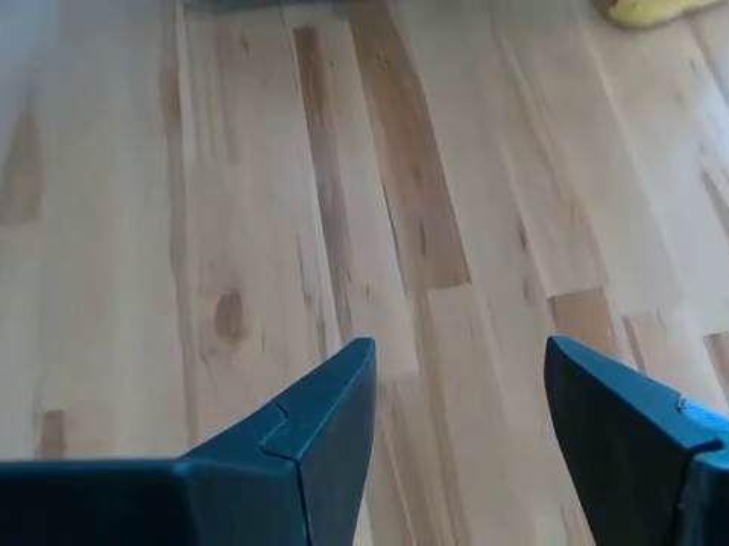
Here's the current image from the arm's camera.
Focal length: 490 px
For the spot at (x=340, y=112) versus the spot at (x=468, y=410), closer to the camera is the spot at (x=468, y=410).
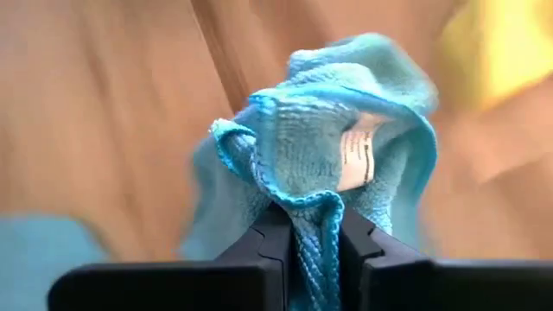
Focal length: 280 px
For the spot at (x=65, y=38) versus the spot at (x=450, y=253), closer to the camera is the spot at (x=450, y=253).
